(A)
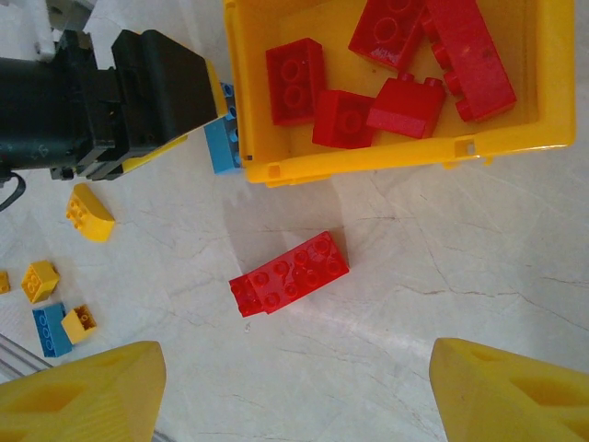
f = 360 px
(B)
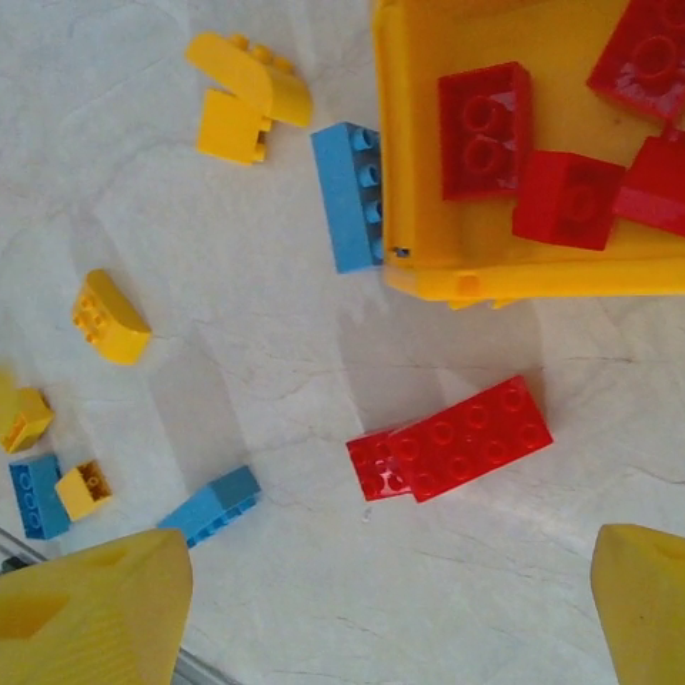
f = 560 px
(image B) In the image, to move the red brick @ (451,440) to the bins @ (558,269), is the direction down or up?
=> up
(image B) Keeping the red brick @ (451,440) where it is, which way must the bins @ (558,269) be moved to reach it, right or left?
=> left
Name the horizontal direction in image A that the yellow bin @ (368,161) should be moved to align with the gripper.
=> left
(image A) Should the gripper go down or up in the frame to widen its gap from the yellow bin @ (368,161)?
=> down
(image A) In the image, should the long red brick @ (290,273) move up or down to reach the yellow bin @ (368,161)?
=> up
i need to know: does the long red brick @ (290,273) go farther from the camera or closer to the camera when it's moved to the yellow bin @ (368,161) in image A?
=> closer
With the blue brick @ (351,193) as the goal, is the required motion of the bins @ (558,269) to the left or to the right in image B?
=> left
